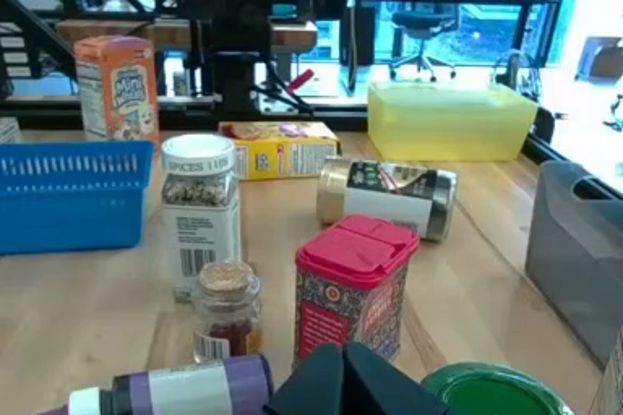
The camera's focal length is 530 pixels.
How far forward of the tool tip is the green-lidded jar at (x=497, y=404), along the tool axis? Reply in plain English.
The fingertips would draw level with the green-lidded jar at (x=497, y=404) after a forward move of 3.0 centimeters.
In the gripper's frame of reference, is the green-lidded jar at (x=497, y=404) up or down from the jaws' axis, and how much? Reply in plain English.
The gripper's vertical error to the green-lidded jar at (x=497, y=404), expressed in its own frame, is 2.7 centimeters down.
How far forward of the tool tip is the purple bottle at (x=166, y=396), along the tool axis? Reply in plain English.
The fingertips would draw level with the purple bottle at (x=166, y=396) after a forward move of 11.9 centimeters.
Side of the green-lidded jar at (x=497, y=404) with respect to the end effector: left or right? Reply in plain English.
Measured against the claw, the green-lidded jar at (x=497, y=404) lies right.
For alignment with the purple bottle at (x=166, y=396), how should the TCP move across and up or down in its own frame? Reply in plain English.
Aligning the claw with the purple bottle at (x=166, y=396) in the end effector's frame takes 7.4 centimeters left and 8.2 centimeters down.
